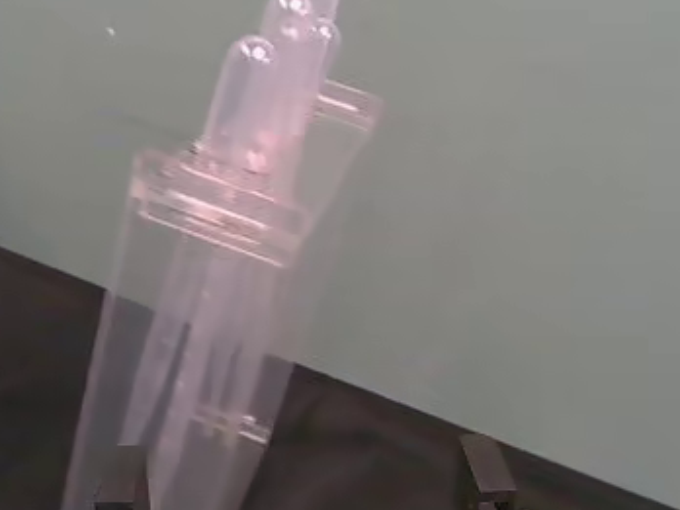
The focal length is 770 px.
From this vantage point, how far off is pixel column 49, row 159? Give it in inches. No need to be exact.
Answer:
34 inches
From this vantage point, how far off is pixel column 256, row 507? Give it in inches. No need to be exact.
Answer:
14 inches
From this vantage point, how far off is pixel column 460, row 405? Give it in inches. No need to be exact.
Answer:
36 inches
From this vantage point, how far off is pixel column 71, row 75? Give it in inches. No need to be exact.
Answer:
32 inches
From this vantage point, how far off is pixel column 57, row 40? Give it in inches. No need to be exact.
Answer:
32 inches
From this vantage point, how far off is pixel column 626, row 127? Give it in inches. No need to be exact.
Answer:
29 inches
